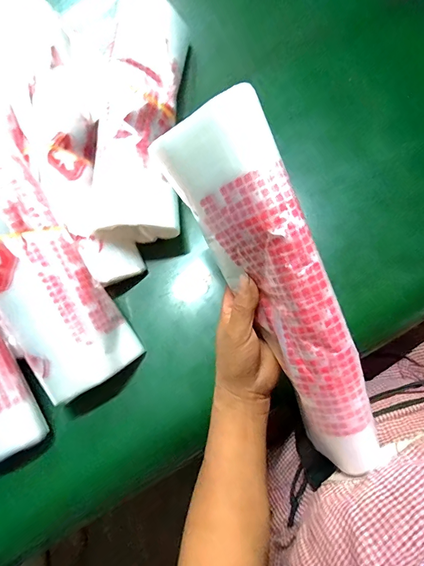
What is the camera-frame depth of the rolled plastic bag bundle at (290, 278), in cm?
29.2
